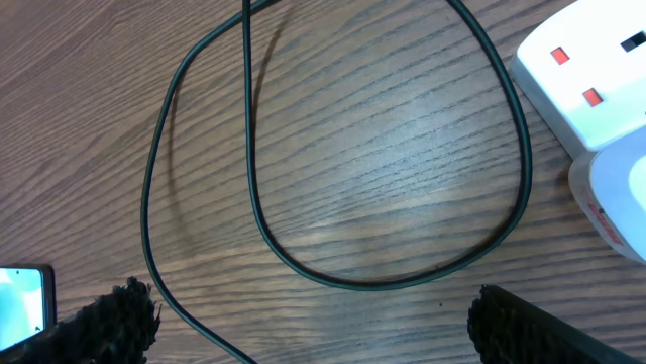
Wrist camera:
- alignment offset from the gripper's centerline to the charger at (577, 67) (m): right 0.11 / up 0.06
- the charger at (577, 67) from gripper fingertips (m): 0.14
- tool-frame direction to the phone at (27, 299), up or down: down
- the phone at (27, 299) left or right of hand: left
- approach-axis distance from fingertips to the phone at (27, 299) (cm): 15
